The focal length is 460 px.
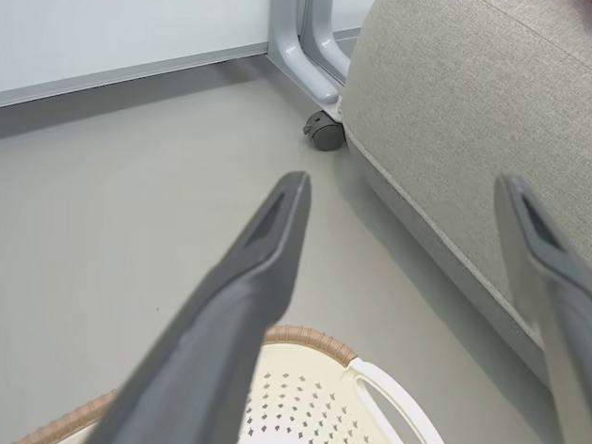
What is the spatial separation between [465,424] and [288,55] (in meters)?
0.55

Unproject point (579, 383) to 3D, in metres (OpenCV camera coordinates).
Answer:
(0.039, 0.023, 0.061)

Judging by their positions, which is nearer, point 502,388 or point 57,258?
point 502,388

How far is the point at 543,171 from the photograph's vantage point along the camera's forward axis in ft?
1.06

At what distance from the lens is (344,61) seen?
2.347 feet

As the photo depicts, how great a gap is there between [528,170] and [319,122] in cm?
37.5

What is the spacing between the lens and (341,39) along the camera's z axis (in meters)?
0.79

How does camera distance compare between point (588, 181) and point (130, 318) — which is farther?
point (130, 318)

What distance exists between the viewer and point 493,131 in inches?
13.80

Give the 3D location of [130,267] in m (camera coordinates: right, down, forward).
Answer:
(-0.172, 0.046, 0.543)

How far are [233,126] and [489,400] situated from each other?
1.622 feet

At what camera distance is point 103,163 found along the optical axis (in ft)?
2.07

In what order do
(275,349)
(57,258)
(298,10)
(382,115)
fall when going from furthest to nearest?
(298,10) → (57,258) → (382,115) → (275,349)

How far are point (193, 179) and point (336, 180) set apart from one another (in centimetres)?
18.8

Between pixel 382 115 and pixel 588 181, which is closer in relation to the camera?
pixel 588 181

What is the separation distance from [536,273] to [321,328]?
447 millimetres

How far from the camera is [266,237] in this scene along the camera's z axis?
8.9 cm

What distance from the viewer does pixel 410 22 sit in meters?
0.41

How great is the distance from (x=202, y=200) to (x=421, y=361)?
0.32 m

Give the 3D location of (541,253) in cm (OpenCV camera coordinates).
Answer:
(4.2, 0.6, 7.5)

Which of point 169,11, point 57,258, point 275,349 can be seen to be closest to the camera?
point 275,349

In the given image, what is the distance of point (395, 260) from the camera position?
57.1cm

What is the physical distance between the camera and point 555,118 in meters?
0.31
